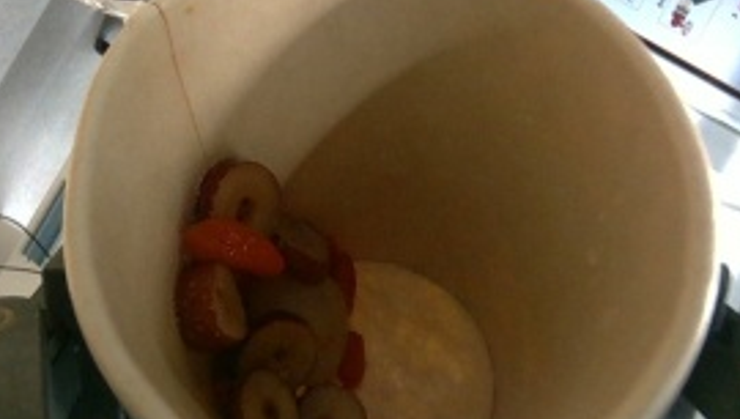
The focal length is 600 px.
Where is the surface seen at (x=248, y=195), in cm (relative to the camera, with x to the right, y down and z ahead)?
(-2.5, -0.3, 11.9)

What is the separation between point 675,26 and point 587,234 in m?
1.556

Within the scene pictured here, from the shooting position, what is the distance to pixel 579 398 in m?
0.084

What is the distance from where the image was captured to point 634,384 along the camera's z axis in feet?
0.222

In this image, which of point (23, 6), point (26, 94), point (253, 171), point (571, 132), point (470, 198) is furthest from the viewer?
point (26, 94)

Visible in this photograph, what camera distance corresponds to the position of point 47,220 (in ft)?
4.443

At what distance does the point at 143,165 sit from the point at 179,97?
1.3cm

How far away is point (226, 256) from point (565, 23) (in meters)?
0.067

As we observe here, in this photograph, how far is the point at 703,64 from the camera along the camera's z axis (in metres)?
1.449

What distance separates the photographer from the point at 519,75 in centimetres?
10.3

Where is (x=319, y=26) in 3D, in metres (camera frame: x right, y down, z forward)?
(-0.009, -0.034, 0.107)

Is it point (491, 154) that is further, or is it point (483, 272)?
point (483, 272)

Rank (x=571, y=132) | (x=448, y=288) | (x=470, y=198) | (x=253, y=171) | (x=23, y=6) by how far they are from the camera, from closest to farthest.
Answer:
(x=571, y=132), (x=253, y=171), (x=470, y=198), (x=448, y=288), (x=23, y=6)

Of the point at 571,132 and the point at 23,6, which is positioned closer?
the point at 571,132

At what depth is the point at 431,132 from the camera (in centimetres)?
13.5

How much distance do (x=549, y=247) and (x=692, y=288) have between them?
4.5cm

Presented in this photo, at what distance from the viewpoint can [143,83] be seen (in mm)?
83

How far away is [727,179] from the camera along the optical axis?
1.567m

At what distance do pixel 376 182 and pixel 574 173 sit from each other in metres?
0.066

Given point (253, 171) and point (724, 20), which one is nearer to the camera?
point (253, 171)

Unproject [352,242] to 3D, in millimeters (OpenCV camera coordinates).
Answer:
(-6, 9, 170)

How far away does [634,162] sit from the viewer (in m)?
0.086

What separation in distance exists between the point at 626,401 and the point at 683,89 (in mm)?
1587
